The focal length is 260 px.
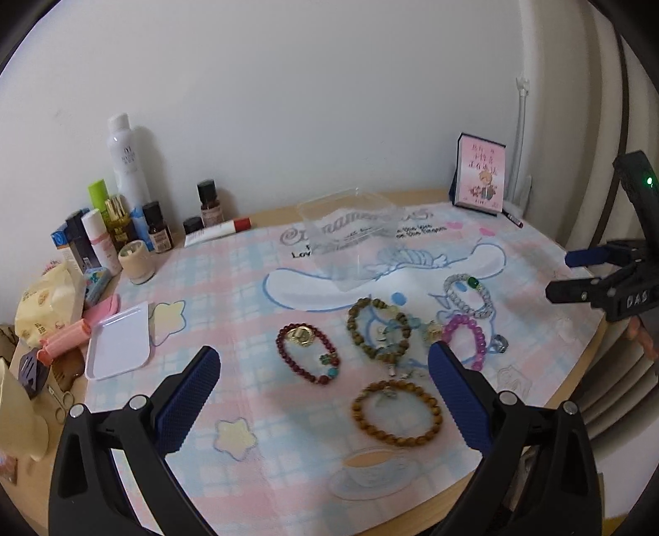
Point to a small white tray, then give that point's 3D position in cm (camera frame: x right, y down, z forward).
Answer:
[119,341], at (-23.5, 8.0, 20.5)

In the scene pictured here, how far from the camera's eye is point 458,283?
291 mm

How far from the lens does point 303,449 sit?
0.146m

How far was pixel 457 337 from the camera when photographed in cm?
22.0

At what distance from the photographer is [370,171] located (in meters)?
0.502

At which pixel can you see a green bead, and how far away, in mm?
(473, 282), 282 mm

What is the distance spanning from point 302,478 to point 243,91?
1.631ft

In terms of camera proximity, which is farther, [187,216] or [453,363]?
[187,216]

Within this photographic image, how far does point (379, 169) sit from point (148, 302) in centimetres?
48.3

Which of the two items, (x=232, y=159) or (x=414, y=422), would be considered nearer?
(x=414, y=422)

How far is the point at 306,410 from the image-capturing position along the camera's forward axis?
0.172m

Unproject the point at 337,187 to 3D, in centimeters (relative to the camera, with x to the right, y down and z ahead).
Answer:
(1.7, -16.1, 49.4)

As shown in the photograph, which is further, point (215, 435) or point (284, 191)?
point (284, 191)

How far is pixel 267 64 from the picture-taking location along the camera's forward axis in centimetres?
32.0

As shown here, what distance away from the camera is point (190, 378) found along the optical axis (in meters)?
0.077

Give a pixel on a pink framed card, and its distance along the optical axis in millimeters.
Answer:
(481, 175), 428 millimeters

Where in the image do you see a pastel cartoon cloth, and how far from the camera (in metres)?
(254, 289), 0.280 metres

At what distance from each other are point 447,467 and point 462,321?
0.145 metres

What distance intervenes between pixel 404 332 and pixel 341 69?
44.6cm

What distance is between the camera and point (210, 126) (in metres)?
0.349

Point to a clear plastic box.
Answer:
(350,231)

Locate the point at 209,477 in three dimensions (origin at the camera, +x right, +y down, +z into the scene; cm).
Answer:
(-8.5, 14.7, 12.1)
